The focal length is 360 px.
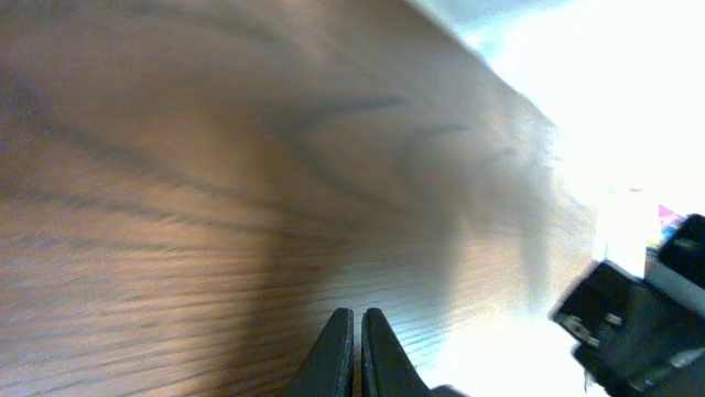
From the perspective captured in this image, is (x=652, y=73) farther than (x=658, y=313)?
Yes

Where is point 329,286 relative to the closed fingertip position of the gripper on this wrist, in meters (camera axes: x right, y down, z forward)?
(-0.014, 0.016, 0.111)

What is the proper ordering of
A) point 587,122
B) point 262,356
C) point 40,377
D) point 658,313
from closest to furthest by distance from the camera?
point 40,377 → point 262,356 → point 658,313 → point 587,122

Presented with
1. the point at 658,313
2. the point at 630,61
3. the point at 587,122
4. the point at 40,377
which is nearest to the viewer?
the point at 40,377

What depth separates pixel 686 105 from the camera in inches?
16.67

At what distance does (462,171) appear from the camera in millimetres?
312

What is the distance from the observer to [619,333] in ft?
0.657

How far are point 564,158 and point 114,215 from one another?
1.985ft

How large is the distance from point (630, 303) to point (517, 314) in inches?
10.16

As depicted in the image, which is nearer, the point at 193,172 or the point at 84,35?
the point at 84,35

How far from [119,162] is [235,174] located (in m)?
0.044

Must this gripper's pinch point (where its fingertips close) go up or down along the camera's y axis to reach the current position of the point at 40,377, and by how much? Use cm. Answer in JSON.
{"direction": "down", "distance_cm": 2.4}

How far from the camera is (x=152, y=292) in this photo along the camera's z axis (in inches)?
5.34

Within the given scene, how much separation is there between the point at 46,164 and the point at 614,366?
10.31 inches

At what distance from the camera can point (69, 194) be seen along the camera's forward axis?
0.115m

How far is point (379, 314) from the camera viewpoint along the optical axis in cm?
8.8

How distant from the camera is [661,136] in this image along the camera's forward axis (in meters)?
0.559

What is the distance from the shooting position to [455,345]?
0.333 meters

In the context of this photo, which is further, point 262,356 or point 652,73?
point 652,73

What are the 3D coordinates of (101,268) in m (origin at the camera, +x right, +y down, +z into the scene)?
(-0.088, 0.024, 0.123)

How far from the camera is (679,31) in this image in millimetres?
283

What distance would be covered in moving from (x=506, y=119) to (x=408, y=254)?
20.6 centimetres

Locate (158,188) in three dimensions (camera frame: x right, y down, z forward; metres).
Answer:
(-0.074, -0.004, 0.134)

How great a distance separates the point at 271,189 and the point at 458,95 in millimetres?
195

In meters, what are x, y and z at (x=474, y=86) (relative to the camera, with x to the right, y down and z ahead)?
(0.105, -0.099, 0.315)

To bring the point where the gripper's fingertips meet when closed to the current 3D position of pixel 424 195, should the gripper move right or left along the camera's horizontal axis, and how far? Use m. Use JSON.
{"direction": "right", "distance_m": 0.053}

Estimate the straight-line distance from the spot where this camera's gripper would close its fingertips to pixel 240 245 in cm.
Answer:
8.5
